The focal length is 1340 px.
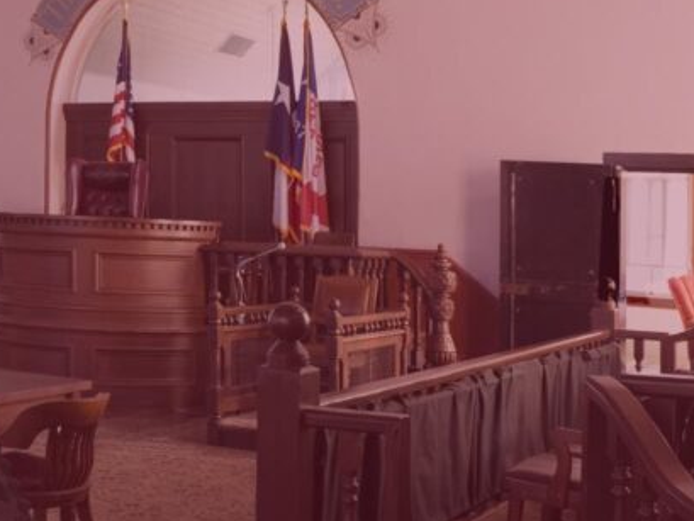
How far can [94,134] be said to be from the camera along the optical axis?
39.0 feet

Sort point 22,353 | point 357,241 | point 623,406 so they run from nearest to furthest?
point 623,406
point 22,353
point 357,241

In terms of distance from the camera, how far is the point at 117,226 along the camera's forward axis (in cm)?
842

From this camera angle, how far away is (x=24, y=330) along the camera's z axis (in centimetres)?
850

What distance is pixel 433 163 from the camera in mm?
10069

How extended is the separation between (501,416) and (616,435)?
90.5 inches

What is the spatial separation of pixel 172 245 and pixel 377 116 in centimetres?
238

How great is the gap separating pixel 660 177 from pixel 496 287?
15.5ft

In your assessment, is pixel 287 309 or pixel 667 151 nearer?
pixel 287 309

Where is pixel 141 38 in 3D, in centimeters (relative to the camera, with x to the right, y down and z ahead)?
(-216, -234, 1395)

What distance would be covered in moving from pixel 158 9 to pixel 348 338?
7124mm

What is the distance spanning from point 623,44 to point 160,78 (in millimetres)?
6168

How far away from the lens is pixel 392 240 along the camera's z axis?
33.6ft

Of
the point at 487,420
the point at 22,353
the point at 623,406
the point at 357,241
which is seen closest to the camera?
the point at 623,406

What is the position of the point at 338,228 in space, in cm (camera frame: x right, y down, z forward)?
(-8, -27, 1123)

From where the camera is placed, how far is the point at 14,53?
1165cm

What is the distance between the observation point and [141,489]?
6245mm

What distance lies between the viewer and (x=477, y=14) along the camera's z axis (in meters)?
9.87

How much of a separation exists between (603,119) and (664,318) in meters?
4.02

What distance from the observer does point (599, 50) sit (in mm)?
9511

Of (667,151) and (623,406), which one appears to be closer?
(623,406)

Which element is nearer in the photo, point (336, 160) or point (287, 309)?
point (287, 309)

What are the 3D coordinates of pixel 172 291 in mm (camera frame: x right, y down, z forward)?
(-1132, 198, 8587)
